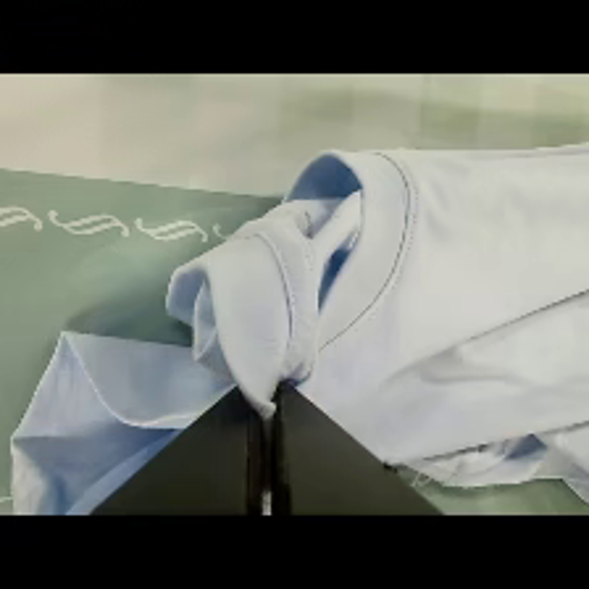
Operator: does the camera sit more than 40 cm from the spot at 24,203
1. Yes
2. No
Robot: 2. No
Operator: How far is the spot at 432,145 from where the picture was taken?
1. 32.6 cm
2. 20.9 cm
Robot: 1. 32.6 cm
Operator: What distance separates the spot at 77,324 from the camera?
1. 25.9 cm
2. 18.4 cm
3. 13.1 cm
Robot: 1. 25.9 cm
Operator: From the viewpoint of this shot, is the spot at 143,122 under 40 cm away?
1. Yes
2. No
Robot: 1. Yes
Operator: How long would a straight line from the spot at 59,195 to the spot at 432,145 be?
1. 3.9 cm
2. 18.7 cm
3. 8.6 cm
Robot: 2. 18.7 cm
